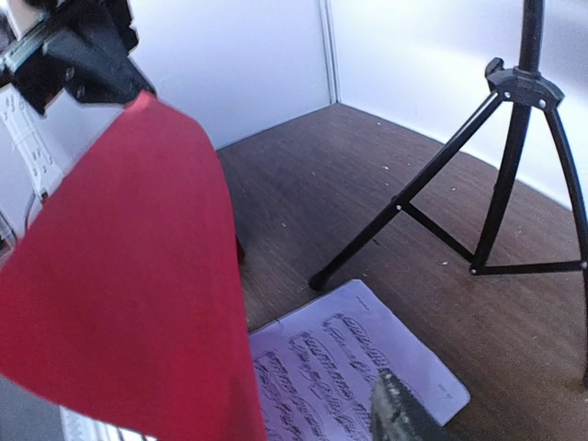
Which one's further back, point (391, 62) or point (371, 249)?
Farther: point (391, 62)
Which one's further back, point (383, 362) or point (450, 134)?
Farther: point (450, 134)
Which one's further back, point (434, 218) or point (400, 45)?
Farther: point (400, 45)
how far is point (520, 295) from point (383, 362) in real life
They're about 205 millimetres apart.
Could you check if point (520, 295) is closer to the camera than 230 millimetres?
no
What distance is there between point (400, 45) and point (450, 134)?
242 millimetres
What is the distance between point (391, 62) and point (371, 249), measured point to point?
They're about 508 millimetres apart.
